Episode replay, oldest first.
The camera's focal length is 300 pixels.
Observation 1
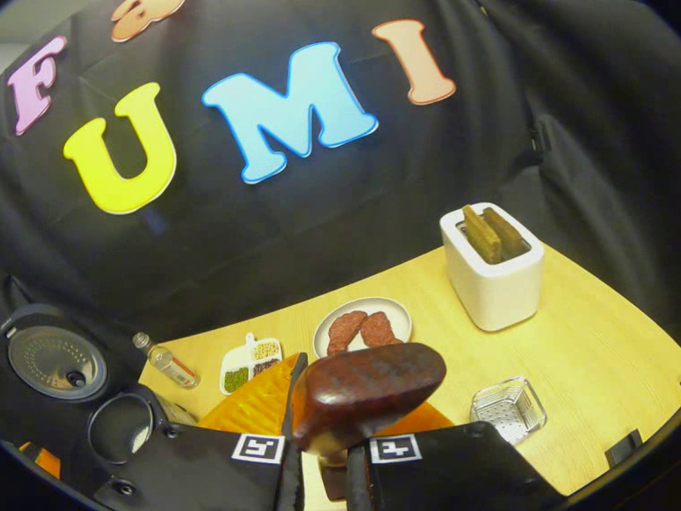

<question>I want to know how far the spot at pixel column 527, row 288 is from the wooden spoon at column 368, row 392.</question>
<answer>0.430 m</answer>
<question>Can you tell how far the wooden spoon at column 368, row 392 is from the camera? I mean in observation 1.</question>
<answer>0.055 m</answer>
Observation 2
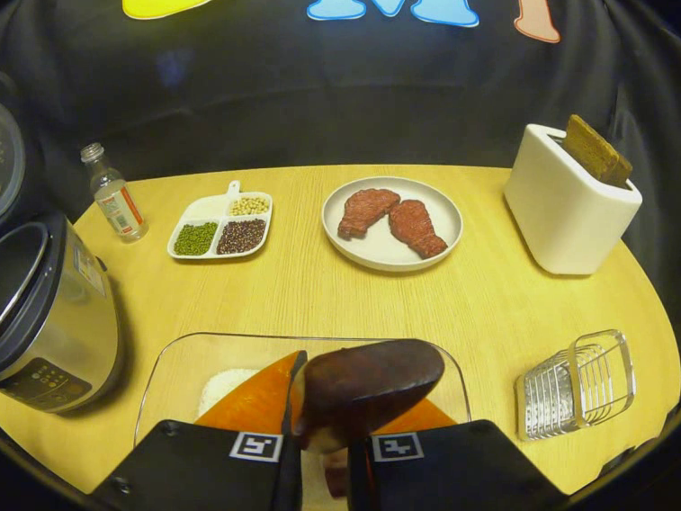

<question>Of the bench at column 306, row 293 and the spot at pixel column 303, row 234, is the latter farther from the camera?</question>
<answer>yes</answer>
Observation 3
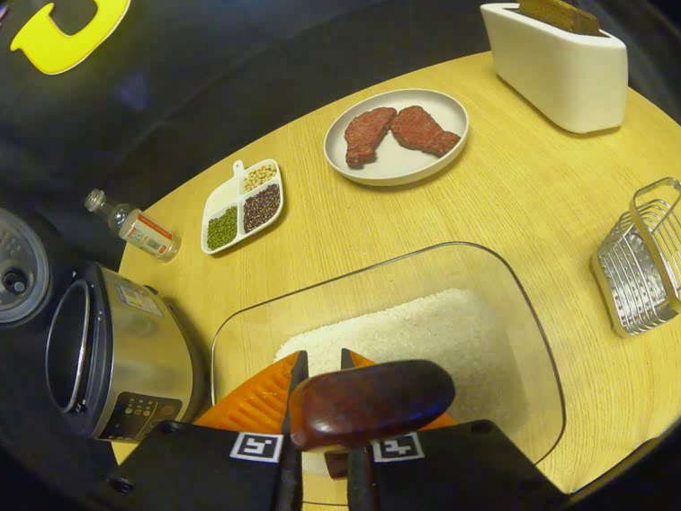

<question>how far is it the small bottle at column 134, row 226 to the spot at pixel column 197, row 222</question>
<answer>0.122 m</answer>
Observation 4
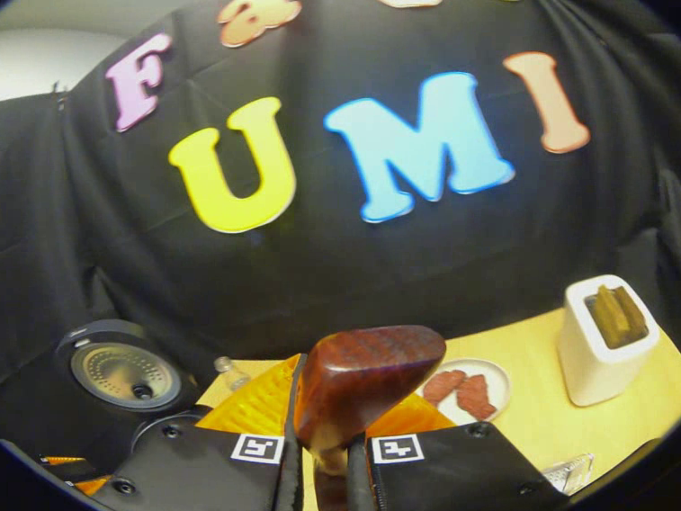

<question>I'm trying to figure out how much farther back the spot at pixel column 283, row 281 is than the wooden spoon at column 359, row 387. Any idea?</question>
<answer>0.621 m</answer>
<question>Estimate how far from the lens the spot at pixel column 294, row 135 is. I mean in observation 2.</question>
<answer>0.534 m</answer>
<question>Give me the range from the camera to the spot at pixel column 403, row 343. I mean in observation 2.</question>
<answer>0.066 m</answer>
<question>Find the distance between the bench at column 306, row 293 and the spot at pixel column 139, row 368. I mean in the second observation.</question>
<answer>0.233 m</answer>
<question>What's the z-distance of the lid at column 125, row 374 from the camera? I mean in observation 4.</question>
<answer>0.356 m</answer>
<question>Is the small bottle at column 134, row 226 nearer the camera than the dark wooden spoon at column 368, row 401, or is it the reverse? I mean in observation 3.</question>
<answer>the dark wooden spoon</answer>
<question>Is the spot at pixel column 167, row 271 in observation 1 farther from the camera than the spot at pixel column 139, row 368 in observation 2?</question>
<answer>yes</answer>
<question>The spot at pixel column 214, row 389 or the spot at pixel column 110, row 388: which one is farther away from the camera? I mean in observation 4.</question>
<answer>the spot at pixel column 214, row 389</answer>
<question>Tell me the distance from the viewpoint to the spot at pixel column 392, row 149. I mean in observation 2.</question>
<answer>0.582 m</answer>
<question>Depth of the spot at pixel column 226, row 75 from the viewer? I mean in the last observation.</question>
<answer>0.521 m</answer>
